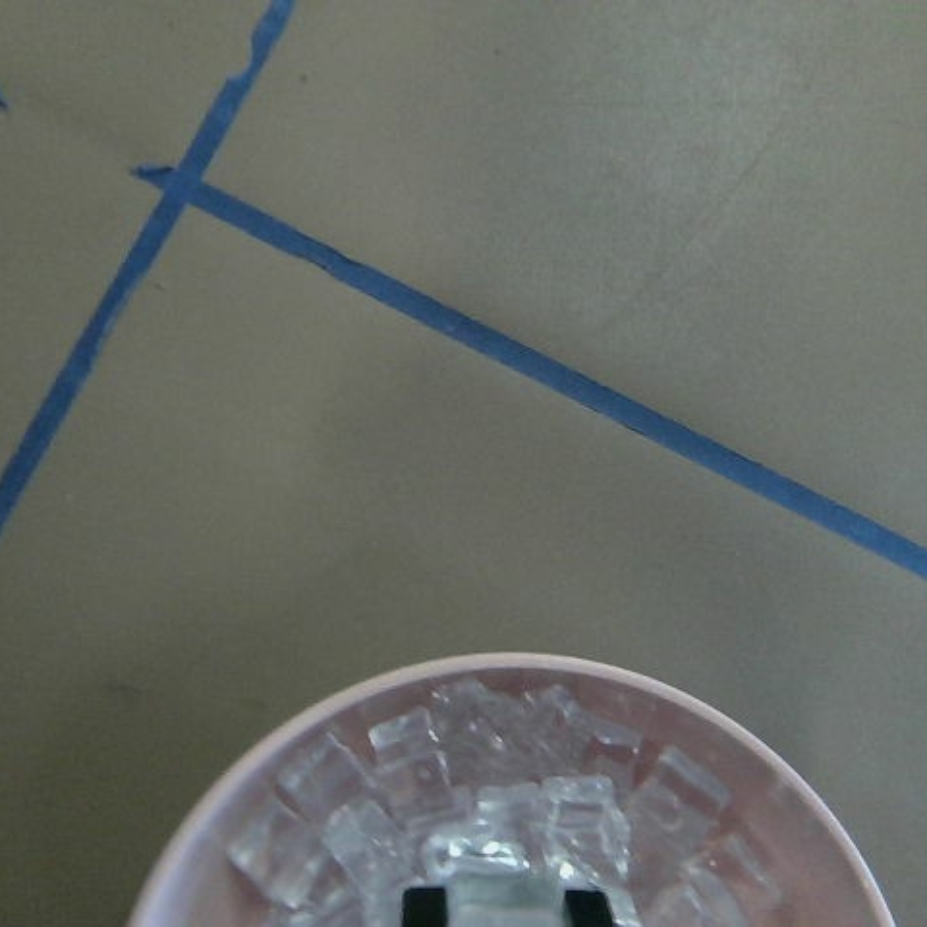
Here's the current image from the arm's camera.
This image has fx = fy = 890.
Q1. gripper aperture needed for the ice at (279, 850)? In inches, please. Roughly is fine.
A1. Probably around 1 in.

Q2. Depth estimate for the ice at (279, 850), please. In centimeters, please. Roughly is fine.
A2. Roughly 27 cm.

